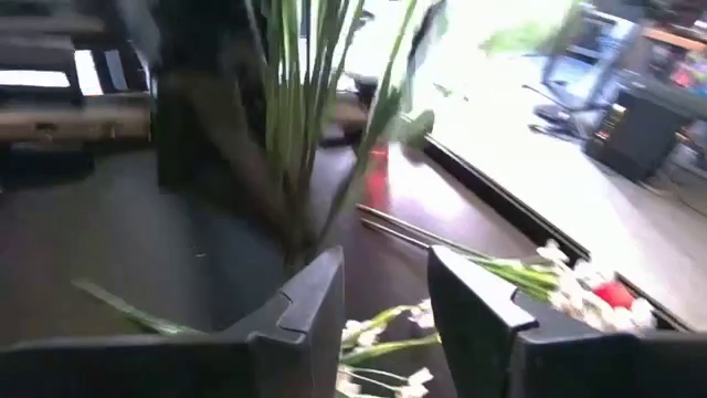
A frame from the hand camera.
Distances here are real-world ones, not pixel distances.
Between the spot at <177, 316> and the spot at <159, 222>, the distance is 134 mm.
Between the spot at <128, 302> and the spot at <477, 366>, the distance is 355 mm.
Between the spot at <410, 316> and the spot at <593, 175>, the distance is 2632 mm.
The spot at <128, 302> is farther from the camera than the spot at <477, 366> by 257 mm.
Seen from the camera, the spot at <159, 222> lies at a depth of 412 mm.
